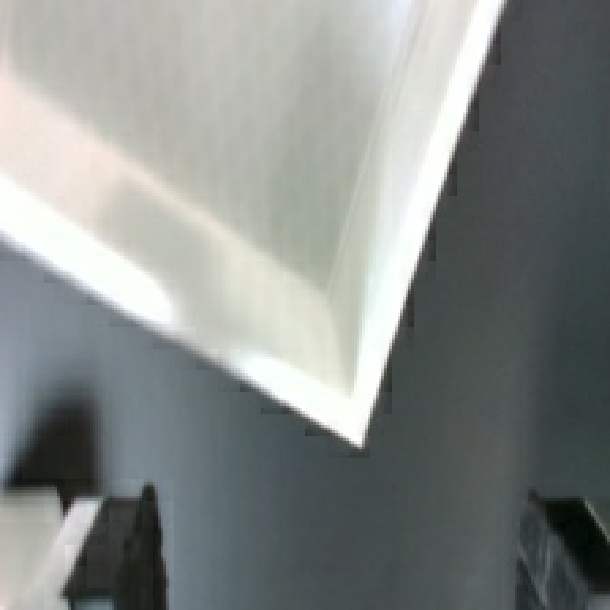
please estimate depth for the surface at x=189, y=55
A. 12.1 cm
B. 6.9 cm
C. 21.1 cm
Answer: A
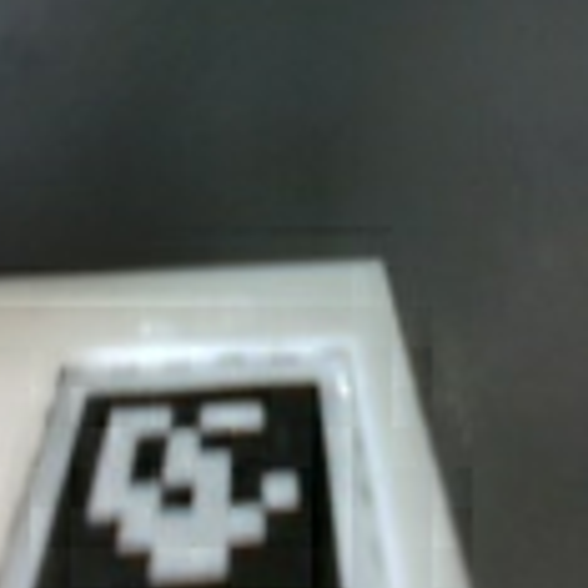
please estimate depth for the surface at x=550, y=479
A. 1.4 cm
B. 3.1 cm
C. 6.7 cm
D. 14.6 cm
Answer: D
